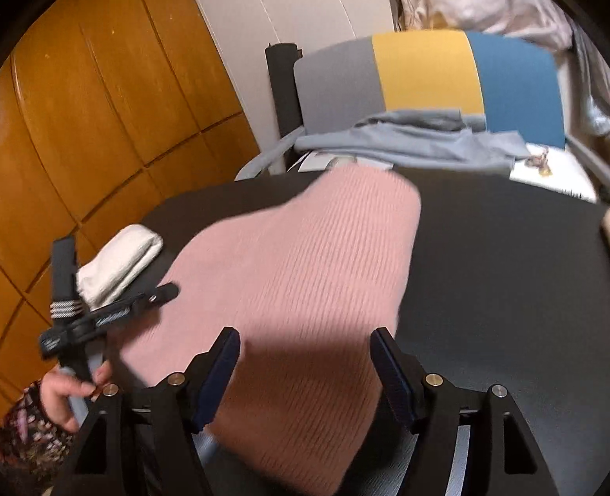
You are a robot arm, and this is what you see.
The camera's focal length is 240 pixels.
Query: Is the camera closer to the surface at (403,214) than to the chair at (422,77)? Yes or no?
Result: yes
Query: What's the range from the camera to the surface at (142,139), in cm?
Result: The depth is 80.8 cm.
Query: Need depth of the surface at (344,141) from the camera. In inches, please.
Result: It's about 29.2 in away.
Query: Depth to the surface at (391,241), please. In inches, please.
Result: I'd say 6.6 in.
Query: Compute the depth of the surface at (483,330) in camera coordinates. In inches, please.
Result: About 6.0 in from the camera.
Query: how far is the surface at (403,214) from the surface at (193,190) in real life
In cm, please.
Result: approx 71.9 cm
